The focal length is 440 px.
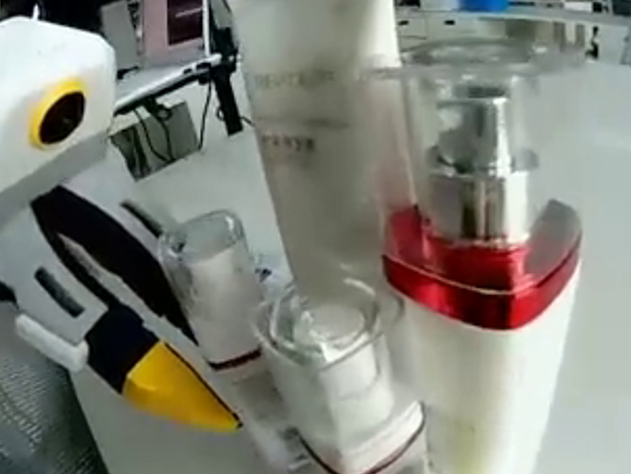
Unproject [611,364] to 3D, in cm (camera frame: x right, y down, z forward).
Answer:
(15.1, 6.3, 18.2)

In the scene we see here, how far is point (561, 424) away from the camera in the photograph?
164 mm

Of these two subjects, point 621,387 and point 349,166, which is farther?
point 621,387

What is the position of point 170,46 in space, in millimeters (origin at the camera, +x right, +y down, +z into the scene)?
(-282, -363, 751)

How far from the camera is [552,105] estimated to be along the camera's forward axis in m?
0.56

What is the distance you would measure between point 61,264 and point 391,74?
0.14m

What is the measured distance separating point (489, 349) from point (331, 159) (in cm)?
5.8

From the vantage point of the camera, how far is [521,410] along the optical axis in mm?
91

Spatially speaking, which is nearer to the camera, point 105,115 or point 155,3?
point 105,115

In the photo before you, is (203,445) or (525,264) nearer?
(525,264)

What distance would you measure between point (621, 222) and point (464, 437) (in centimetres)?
28.0

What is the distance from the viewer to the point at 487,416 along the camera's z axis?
91 mm

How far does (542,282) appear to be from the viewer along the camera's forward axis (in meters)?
0.07

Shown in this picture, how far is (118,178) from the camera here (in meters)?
0.19

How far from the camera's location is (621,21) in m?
1.91

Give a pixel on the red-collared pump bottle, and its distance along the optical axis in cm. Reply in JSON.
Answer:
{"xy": [479, 316], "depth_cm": 7.6}

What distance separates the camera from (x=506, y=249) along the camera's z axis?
0.244 ft

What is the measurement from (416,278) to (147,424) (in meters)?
0.21
